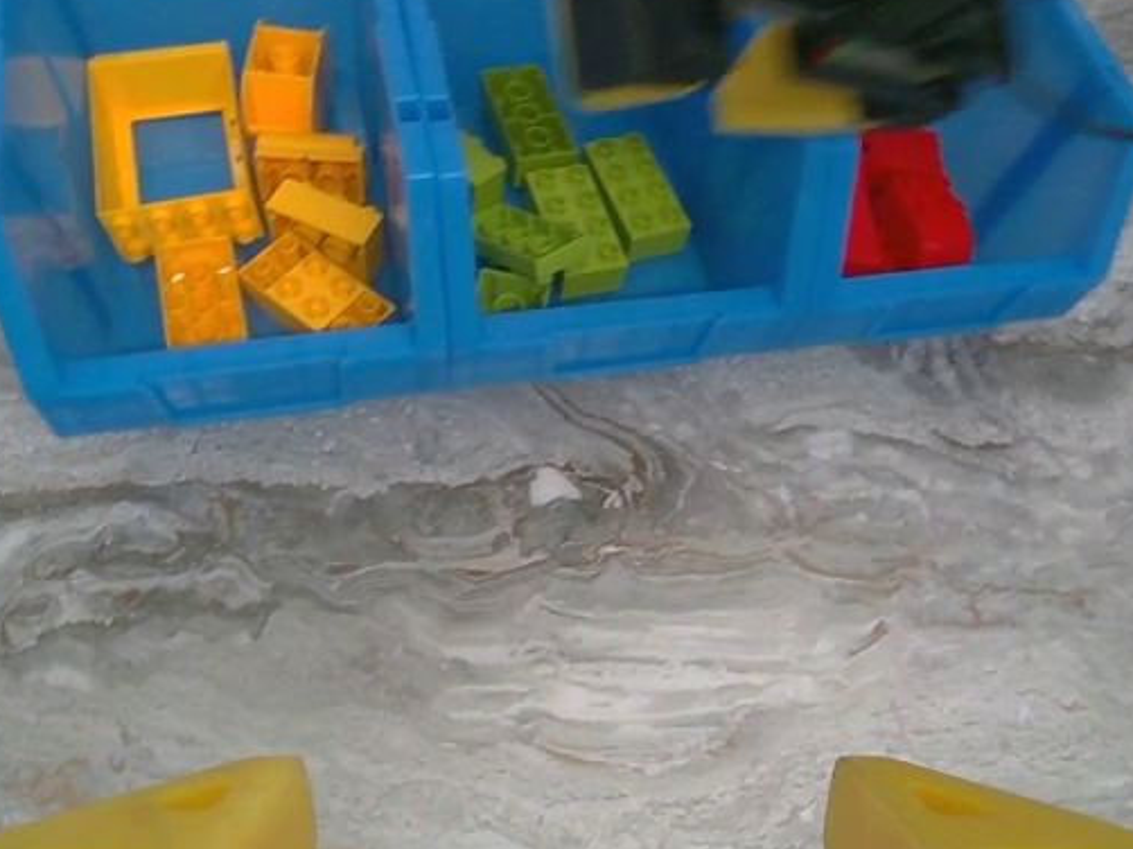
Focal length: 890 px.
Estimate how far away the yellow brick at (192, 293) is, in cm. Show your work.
Real span ≈ 3.2 cm
Edges: (160, 298), (238, 288)
Apparent span = √((238 - 160)² + (298 - 288)²) = 79 px
Depth = focal length × real span / apparent span = 890 × 3.2 / 79 = 36.1 cm
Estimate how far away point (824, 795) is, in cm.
34.1
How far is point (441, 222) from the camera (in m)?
0.310
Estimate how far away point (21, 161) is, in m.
0.311
